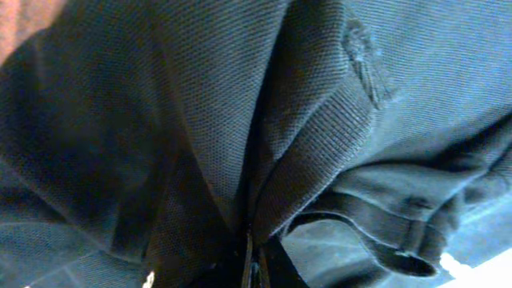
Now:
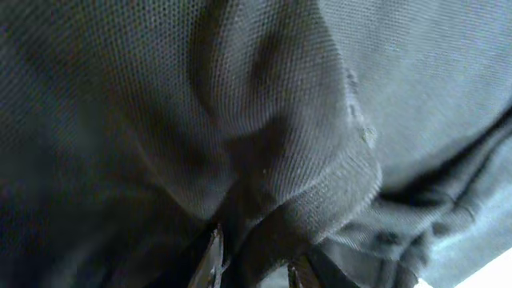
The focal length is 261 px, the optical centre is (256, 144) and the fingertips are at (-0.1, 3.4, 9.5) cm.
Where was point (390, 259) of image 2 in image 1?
[418, 221]
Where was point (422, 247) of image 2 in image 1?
[452, 211]
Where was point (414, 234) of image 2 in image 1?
[445, 199]
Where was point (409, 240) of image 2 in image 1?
[439, 204]
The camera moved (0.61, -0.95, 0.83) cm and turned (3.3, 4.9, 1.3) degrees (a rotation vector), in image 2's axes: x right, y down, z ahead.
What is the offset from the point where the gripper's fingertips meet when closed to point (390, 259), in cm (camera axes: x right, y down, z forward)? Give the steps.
Same point in image 1: (418, 221)
Lens distortion: small
Corrected for the turn = (418, 221) rotated by (-3.3, -4.9, -1.3) degrees = (393, 230)
Parallax in y = 230 − 259 = -29 px
Pixels from centre = 230 − 144 = 86 px
Depth = (focal length × move down − pixels from centre × move ahead) / parallax = (261 × (-0.95) − 86 × 0.83) / (-29) = (-247.95 − 71.38) / (-29) = -319.33 / (-29) = 11.0 cm
Right of the camera = (x − centre x) × depth / focal length = (390 − 256) × 11.0 / 261 = 5.6 cm
Down from the camera = (y − centre y) × depth / focal length = (259 − 144) × 11.0 / 261 = 4.8 cm
Offset = (right, down, depth) − fingertips = (5.6, 4.8, 11.0) − (-0.1, 3.4, 9.5) = (5.7, 1.4, 1.5) cm
If I closed now, would that point be between the fingertips? no
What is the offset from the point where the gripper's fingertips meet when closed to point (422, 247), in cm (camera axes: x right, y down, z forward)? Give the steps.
Same point in image 1: (452, 211)
Lens distortion: small
Corrected for the turn = (452, 211) rotated by (-3.3, -4.9, -1.3) degrees = (423, 219)
Parallax in y = 219 − 247 = -28 px
Pixels from centre = 219 − 144 = 75 px
Depth = (focal length × move down − pixels from centre × move ahead) / parallax = (261 × (-0.95) − 75 × 0.83) / (-28) = (-247.95 − 62.25) / (-28) = -310.2 / (-28) = 11.1 cm
Right of the camera = (x − centre x) × depth / focal length = (422 − 256) × 11.1 / 261 = 7.1 cm
Down from the camera = (y − centre y) × depth / focal length = (247 − 144) × 11.1 / 261 = 4.4 cm
Offset = (right, down, depth) − fingertips = (7.1, 4.4, 11.1) − (-0.1, 3.4, 9.5) = (7.2, 1.0, 1.6) cm
If I closed now, would that point be between the fingertips? no
